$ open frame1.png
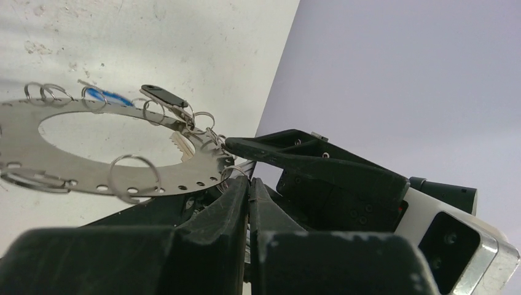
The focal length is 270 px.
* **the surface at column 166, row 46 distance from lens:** 376 millimetres
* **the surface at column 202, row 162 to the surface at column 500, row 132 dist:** 825 millimetres
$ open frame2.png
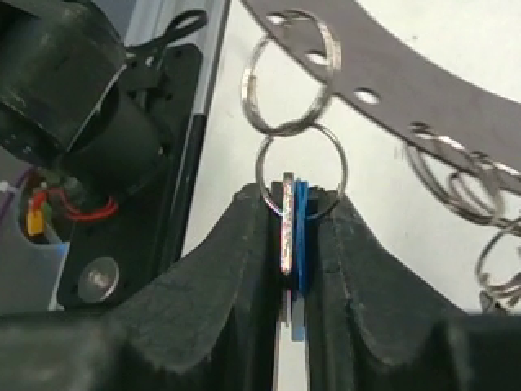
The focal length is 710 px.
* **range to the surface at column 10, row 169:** 562 millimetres
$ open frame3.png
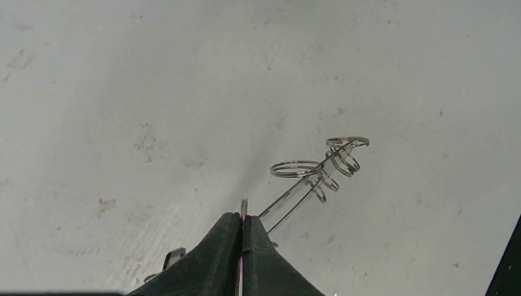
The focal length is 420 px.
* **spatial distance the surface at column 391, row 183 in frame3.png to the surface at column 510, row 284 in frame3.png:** 150 millimetres
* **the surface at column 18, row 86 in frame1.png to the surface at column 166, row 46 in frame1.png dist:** 186 millimetres
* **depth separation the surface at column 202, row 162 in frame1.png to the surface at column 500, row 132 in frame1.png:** 494 millimetres
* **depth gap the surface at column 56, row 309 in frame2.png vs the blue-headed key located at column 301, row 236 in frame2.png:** 354 millimetres
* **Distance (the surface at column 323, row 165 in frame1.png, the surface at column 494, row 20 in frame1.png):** 797 millimetres
